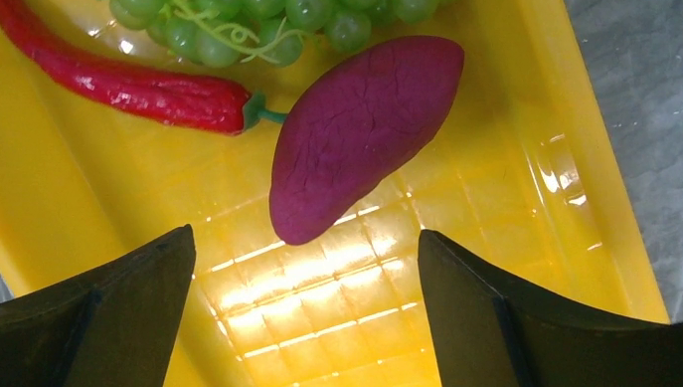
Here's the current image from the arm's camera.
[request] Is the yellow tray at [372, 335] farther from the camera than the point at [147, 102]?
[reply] yes
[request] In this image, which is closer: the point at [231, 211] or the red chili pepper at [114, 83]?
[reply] the red chili pepper at [114, 83]
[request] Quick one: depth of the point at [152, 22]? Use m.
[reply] around 0.169 m
